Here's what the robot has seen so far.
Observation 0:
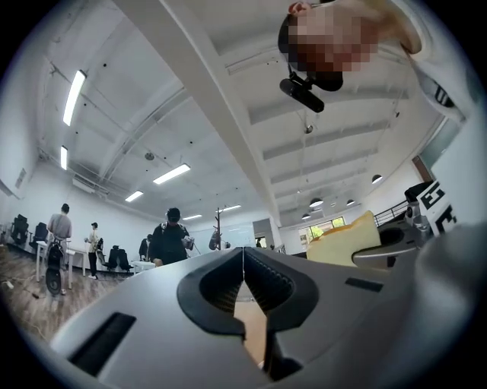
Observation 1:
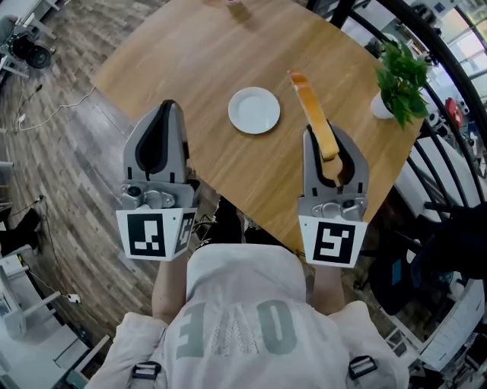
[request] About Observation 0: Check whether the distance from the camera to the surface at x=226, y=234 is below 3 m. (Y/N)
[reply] N
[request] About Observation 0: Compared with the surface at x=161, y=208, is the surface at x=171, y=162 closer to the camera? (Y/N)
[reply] Y
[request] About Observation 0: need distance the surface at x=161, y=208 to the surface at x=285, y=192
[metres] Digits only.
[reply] 6.68
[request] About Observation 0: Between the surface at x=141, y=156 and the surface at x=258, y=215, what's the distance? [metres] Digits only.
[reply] 5.25
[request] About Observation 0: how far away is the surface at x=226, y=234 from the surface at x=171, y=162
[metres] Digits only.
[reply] 4.12
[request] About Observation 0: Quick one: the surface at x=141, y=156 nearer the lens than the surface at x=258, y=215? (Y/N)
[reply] Y
